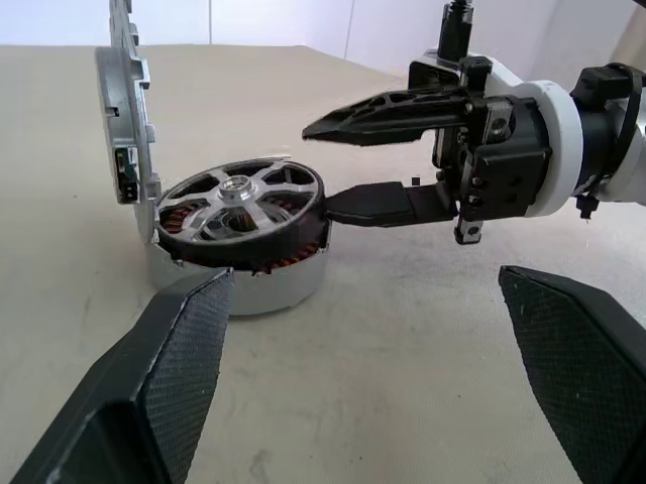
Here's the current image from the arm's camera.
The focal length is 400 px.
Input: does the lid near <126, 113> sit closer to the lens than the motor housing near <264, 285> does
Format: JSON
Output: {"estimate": true}
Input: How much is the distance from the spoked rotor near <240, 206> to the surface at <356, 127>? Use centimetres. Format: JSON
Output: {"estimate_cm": 6.2}
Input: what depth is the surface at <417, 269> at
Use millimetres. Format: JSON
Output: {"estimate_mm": 226}
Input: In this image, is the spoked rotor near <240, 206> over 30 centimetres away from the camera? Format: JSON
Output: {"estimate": false}
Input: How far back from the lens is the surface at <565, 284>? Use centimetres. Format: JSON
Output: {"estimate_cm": 8.0}
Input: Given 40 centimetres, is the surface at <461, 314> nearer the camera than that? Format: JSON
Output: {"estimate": true}
